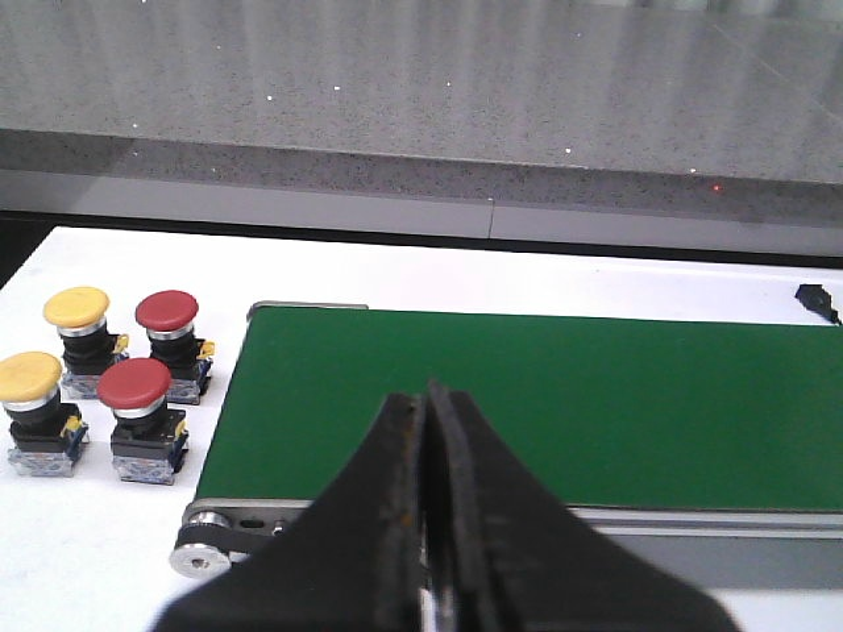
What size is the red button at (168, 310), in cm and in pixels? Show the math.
Real span ~ 3.7 cm
Endpoints: (136, 310), (196, 310)
Apparent span = 196 - 136 = 60 px
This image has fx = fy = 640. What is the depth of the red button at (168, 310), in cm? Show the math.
Distance from the camera = focal length * real span / apparent span = 640 * 3.7 / 60 = 39.5 cm
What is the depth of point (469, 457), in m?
0.090
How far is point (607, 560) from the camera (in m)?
0.066
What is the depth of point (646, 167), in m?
0.572
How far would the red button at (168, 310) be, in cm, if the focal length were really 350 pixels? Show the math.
Distance from the camera = focal length * real span / apparent span = 350 * 3.7 / 60 = 21.6 cm
